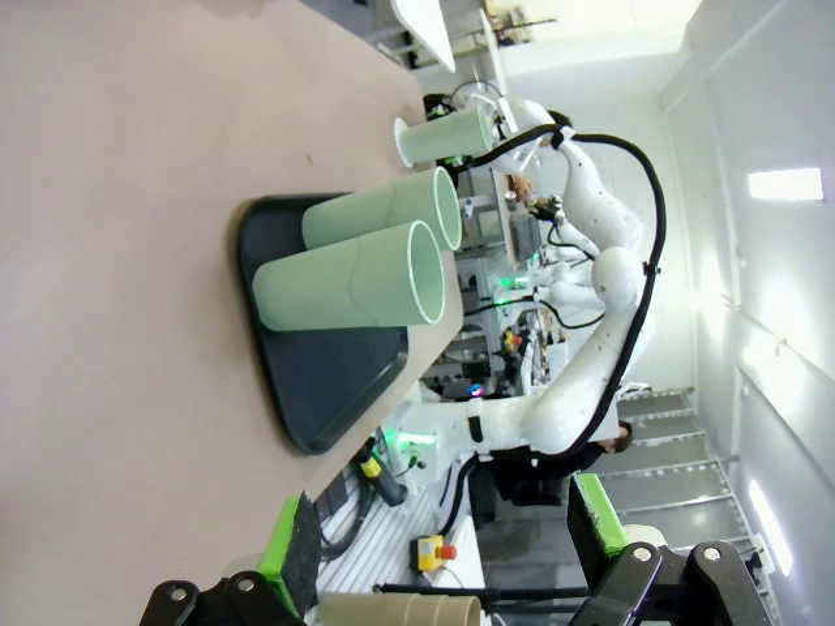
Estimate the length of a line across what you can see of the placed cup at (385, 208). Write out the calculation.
Real size: about 16.5 cm
Edges: (308, 208), (458, 208)
Size in pixels = 458 - 308 = 150 px
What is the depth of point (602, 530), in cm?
9.9
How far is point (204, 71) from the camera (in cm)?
36.4
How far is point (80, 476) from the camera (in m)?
0.23
